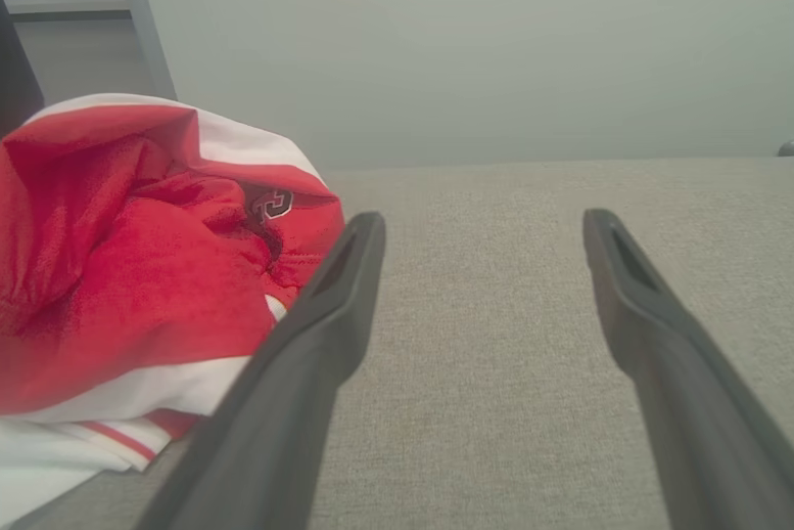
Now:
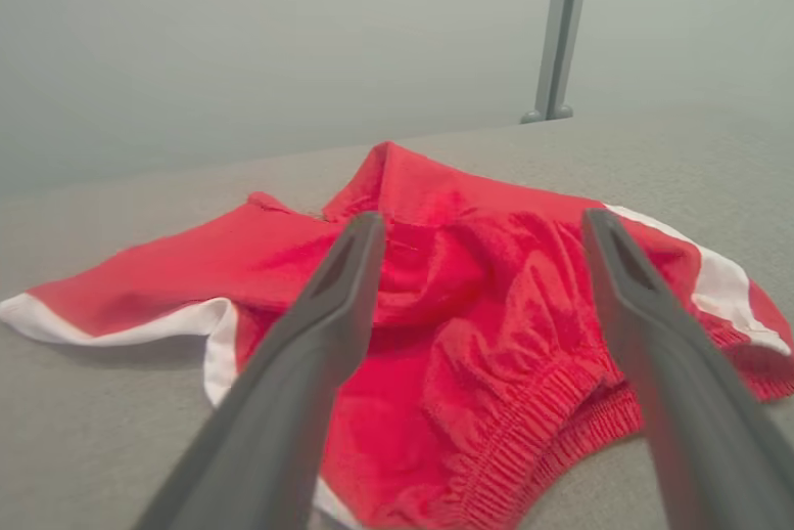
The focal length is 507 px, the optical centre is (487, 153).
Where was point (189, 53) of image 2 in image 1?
[490, 58]
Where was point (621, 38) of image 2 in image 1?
out of view
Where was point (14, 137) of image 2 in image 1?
[355, 113]
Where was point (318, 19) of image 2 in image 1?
[600, 34]
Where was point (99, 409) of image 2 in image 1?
[497, 347]
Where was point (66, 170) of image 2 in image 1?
[385, 144]
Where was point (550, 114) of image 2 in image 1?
out of view
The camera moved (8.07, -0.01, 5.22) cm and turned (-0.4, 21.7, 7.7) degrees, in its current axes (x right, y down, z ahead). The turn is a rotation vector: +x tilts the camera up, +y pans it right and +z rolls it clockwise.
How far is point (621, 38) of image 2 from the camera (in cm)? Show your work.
Match in image 1: out of view, so can't triangulate
Estimated depth ≈ 90.0 cm
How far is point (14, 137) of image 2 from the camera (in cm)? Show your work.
Match in image 1: (355, 113)
Lens distortion: too large to triangulate
Estimated depth ≈ 54.4 cm
